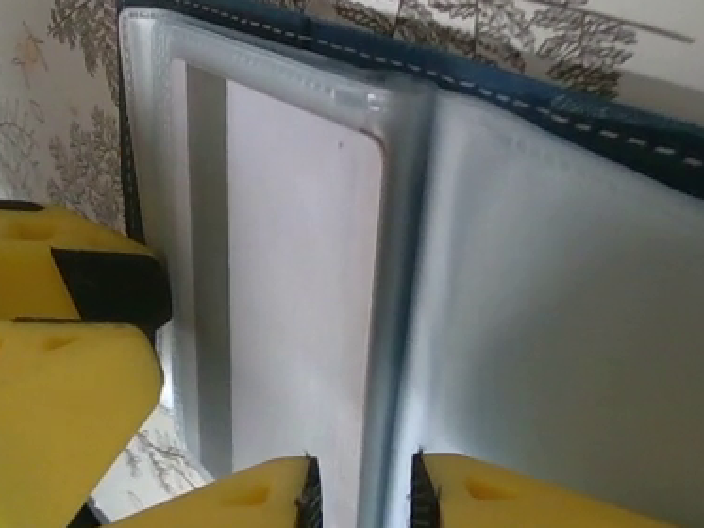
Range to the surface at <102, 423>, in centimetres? Around 12.5 centimetres
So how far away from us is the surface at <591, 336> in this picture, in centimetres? Around 8.1 centimetres
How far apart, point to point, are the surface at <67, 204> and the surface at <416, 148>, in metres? Around 0.147 metres
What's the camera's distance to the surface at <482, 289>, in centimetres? Around 9.1 centimetres
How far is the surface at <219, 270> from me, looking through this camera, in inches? Around 5.2 inches
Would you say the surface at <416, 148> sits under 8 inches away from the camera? Yes
